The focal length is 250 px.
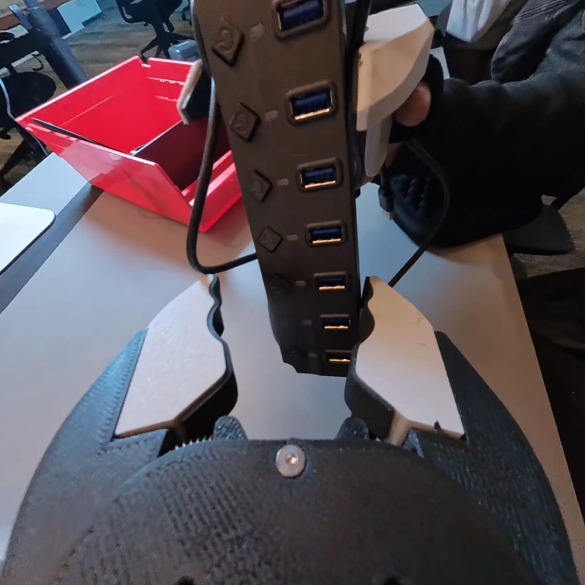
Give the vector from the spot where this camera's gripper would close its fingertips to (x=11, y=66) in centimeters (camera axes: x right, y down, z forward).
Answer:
(-162.8, -129.8, 127.6)

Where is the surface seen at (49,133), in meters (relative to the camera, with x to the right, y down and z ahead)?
(-0.292, -0.191, 0.294)

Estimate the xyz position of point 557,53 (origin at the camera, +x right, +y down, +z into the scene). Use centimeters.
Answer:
(65.1, -58.7, 60.3)

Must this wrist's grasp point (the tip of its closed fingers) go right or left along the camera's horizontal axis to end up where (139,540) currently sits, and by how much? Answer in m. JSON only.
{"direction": "left", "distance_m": 0.024}

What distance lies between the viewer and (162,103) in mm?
439

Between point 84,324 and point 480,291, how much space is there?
16.54 inches

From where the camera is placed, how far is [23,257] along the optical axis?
0.338 meters

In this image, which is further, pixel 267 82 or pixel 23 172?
pixel 23 172

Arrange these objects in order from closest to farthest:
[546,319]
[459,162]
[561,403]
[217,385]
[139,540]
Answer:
[139,540] < [217,385] < [561,403] < [546,319] < [459,162]

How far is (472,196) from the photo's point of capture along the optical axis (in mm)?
277

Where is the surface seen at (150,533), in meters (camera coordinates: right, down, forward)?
(-0.023, 0.040, 0.041)

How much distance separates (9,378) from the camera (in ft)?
0.812

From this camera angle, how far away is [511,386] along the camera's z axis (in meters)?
0.199

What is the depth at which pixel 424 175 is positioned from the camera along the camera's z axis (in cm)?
29.7

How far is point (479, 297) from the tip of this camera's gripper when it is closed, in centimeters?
20.8

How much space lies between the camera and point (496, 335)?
221 mm

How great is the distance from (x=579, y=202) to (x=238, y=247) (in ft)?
5.767

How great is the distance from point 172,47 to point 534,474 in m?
0.942

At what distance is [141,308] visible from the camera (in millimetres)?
275

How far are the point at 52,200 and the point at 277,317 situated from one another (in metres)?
0.499

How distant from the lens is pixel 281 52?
0.077 meters

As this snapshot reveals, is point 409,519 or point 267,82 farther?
point 267,82

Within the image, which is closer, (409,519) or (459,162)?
(409,519)

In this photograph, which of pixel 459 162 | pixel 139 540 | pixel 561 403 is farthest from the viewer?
pixel 459 162

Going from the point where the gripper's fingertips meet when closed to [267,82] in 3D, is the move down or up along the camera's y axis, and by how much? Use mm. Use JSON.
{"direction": "up", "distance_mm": 61}

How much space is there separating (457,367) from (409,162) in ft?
0.778

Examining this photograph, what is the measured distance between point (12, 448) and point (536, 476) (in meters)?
0.350
